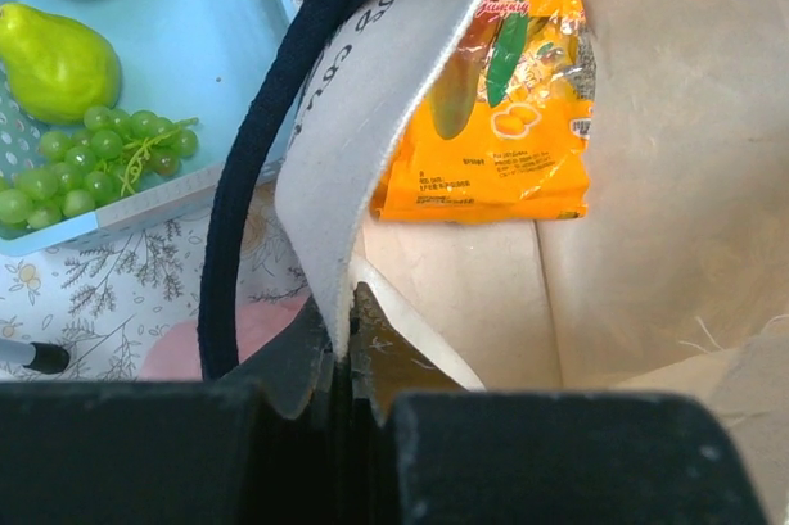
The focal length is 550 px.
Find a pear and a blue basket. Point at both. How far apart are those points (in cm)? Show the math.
Pear: at (59, 59), depth ≈ 34.1 cm
Blue basket: at (192, 17), depth ≈ 41.2 cm
Difference in the image plane ≈ 8.1 cm
Depth difference = 41.2 - 34.1 = 7.1 cm
Total distance = √(difference in the image plane² + depth difference²) = √(8.1² + 7.1²) = 10.8 cm
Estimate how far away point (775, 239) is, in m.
0.249
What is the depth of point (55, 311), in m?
0.386
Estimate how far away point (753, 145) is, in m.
0.265
